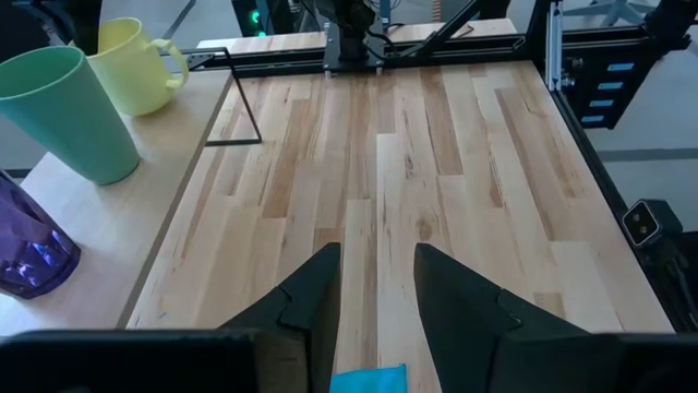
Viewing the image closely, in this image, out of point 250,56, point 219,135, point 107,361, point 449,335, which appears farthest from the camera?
point 250,56

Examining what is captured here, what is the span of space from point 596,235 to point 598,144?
1.69 m

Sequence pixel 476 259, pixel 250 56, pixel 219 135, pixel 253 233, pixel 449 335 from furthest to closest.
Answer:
pixel 250 56 → pixel 219 135 → pixel 253 233 → pixel 476 259 → pixel 449 335

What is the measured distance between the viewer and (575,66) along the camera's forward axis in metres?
0.72

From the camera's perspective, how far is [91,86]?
1.038 feet

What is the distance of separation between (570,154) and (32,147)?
290.8 centimetres

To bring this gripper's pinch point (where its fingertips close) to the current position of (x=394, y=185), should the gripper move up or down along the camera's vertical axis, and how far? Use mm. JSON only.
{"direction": "up", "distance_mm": 41}

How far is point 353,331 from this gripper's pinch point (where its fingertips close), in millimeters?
322

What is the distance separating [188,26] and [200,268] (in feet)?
10.36

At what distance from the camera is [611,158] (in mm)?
1737

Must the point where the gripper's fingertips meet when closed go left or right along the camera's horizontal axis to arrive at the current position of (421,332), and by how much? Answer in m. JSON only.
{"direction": "right", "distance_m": 0.069}

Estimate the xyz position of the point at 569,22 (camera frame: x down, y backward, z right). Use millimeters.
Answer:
(-1246, -2460, 1538)

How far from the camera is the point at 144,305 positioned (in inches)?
17.60

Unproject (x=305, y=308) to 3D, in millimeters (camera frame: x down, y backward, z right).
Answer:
(20, -66, -9)

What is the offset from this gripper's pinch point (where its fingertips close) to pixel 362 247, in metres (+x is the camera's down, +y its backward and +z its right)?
(0.045, -0.364, 0.005)

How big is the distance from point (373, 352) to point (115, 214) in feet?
1.00

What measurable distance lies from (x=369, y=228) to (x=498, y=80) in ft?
1.40

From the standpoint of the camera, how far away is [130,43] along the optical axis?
38.7 cm

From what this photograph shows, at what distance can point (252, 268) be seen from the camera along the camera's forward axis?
0.47 meters

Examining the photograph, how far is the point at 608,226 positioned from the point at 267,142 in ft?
1.74

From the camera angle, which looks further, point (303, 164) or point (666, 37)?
point (666, 37)

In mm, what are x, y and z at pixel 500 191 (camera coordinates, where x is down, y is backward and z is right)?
(-12, -513, 216)

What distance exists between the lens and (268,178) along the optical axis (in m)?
0.57

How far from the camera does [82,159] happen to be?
0.34 metres

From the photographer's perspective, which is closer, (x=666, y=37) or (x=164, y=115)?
(x=164, y=115)

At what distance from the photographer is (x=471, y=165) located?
1.803ft
